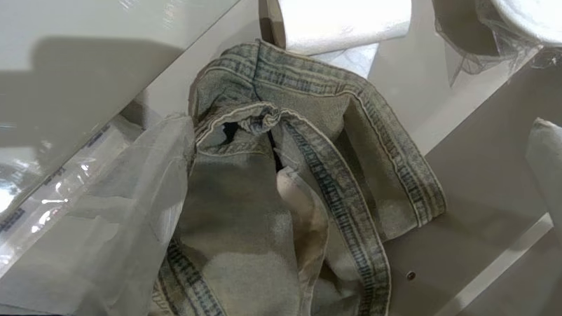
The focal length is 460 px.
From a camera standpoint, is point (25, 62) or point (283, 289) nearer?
point (25, 62)

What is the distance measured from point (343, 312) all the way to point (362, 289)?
25mm

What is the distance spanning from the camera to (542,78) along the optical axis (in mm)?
416

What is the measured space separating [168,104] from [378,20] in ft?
0.575

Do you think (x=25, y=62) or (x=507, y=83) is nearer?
(x=25, y=62)

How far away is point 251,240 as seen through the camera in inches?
11.52

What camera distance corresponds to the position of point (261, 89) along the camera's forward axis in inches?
13.46

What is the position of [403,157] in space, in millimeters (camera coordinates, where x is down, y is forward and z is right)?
(-1, 354, 98)

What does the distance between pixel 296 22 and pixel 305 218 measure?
0.482ft

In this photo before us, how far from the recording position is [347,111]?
34.5cm

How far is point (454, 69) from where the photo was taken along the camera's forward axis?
420 millimetres

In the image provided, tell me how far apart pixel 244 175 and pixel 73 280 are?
23.3 centimetres

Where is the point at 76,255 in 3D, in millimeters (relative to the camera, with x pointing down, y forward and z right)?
(19, 93, -40)

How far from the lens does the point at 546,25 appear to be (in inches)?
13.08

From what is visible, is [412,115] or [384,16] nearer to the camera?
[384,16]

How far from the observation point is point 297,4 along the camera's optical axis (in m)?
0.326

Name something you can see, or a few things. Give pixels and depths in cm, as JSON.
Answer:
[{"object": "small white paper roll", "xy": [340, 5], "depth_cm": 32.8}, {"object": "denim garment", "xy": [263, 233], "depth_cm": 29.8}]

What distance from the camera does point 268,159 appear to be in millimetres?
337
